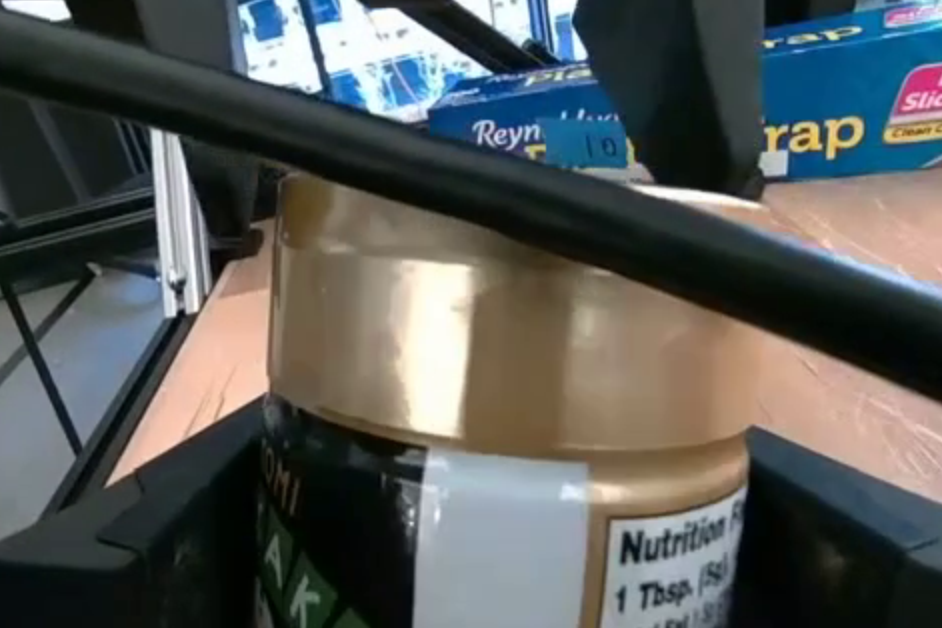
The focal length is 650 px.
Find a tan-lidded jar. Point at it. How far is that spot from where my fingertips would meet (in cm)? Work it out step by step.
Where the fingertips would meet: at (475, 417), depth: about 10.9 cm
Tan-lidded jar: at (511, 405), depth: about 6.2 cm
Ahead = object depth - fingertip depth = 6.2 - 10.9 = -4.7 cm
Right of the fingertips: about -0.1 cm
Down from the fingertips: about -0.9 cm
Straight-line distance = sqrt(ahead^2 + right^2 + down^2) = sqrt((-4.7)^2 + (-0.1)^2 + (-0.9)^2) = 4.8 cm
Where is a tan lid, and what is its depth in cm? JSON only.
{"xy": [463, 343], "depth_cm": 6.2}
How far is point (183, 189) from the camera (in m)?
0.351
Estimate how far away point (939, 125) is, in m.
0.264
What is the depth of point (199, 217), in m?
0.356
